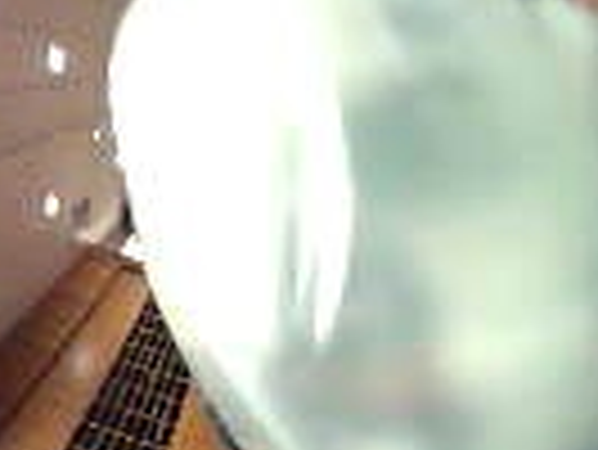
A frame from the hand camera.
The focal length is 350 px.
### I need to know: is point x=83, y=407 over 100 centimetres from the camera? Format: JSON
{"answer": true}

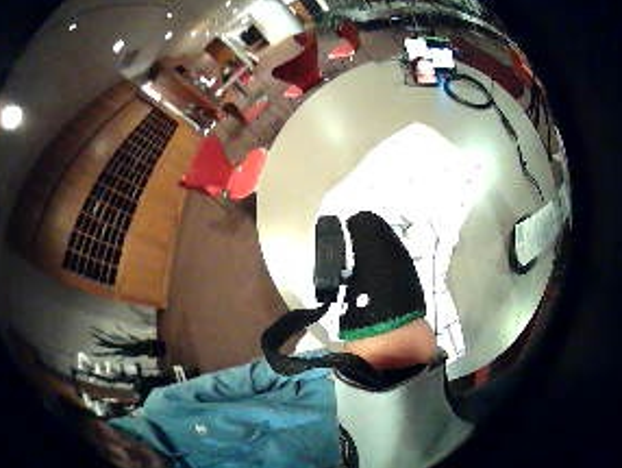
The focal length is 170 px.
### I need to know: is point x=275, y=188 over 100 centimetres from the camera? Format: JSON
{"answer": false}

